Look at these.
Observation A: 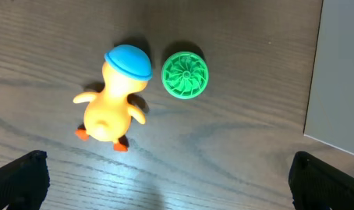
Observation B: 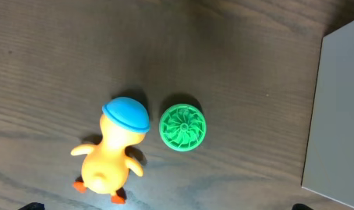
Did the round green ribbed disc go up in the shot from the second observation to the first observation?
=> yes
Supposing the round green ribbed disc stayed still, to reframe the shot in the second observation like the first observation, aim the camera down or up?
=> down
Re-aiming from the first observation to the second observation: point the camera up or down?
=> up
